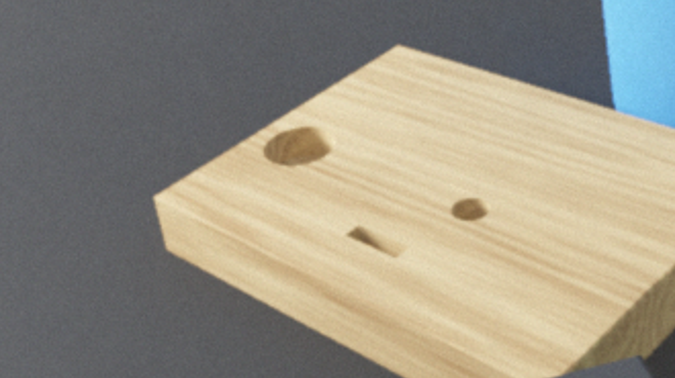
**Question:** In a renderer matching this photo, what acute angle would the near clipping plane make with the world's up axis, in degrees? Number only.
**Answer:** 33

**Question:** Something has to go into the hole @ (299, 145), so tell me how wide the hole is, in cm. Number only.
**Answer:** 1.9

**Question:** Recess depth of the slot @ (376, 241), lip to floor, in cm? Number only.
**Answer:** 0.5

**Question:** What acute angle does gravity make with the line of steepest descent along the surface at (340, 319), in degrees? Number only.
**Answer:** 0

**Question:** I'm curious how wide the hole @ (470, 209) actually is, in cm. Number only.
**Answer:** 0.9

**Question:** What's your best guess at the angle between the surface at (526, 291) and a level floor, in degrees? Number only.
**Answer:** 0

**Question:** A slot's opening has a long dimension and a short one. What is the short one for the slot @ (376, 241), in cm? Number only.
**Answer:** 0.5

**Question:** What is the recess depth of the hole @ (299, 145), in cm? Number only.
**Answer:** 0.9

